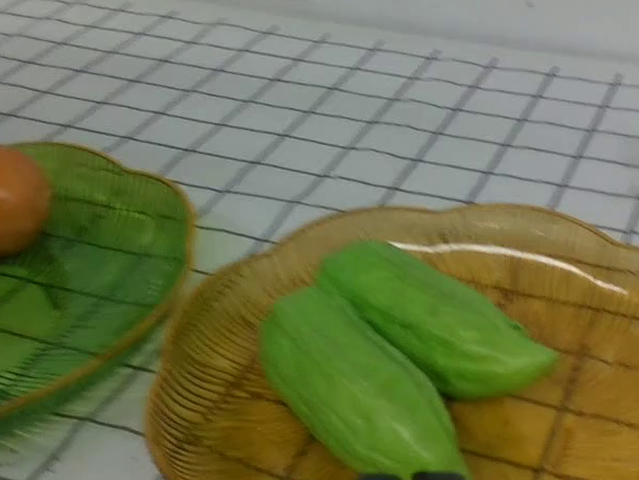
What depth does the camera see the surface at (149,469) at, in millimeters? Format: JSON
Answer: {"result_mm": 401}
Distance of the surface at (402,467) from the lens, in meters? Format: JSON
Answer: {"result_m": 0.354}
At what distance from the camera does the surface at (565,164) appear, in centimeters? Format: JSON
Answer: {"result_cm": 61.0}
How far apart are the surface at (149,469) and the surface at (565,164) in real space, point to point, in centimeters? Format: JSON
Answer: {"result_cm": 34.2}
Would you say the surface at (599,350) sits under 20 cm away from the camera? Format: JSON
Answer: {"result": false}
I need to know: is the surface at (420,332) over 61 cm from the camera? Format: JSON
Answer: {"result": false}
